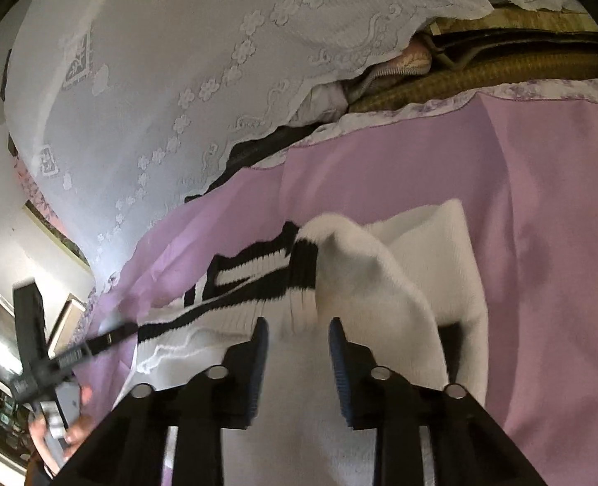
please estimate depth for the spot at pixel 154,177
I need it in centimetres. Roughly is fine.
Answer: 60cm
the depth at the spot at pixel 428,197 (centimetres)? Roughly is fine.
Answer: 18cm
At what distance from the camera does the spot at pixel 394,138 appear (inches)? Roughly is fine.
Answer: 9in
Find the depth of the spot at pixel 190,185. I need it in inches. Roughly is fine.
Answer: 24in
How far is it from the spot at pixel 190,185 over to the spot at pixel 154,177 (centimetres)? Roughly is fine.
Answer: 12cm
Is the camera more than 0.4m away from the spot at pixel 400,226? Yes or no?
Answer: no
